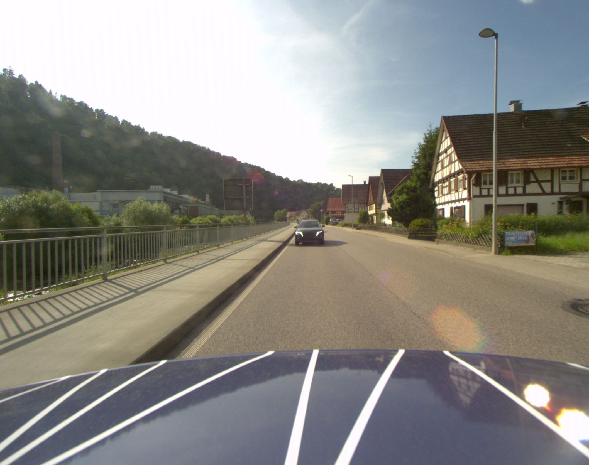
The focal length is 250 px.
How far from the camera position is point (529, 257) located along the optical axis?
8278 millimetres

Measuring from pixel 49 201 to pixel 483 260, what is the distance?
49.7 m

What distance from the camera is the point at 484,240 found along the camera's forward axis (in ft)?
30.9

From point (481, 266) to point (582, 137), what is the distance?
757 inches

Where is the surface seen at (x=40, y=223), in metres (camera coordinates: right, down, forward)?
(-31.79, -1.17, 35.02)

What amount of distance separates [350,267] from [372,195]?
43.1 m

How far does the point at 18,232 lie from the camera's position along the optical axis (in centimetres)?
3245

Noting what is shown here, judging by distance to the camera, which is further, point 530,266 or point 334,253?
point 334,253

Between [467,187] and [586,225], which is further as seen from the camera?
[467,187]

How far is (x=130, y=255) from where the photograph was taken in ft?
23.3

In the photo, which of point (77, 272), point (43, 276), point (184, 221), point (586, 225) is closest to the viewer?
point (43, 276)

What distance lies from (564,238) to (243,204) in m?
19.1

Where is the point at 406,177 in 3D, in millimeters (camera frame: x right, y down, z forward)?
(16791, -8130, 35946)

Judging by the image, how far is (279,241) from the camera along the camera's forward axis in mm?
18235

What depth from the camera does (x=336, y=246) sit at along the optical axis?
1595 cm

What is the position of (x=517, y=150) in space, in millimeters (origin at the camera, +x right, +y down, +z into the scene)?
(16514, -6090, 17128)

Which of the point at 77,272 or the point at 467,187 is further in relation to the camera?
the point at 467,187

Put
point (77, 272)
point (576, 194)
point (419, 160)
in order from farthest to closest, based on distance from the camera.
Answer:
point (419, 160) > point (576, 194) > point (77, 272)

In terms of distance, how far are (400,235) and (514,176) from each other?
8753 millimetres

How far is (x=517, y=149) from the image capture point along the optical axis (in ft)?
56.4

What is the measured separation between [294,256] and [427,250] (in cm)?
636

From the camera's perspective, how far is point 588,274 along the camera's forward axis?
19.5 ft

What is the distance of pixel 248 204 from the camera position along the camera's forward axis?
65.8 feet
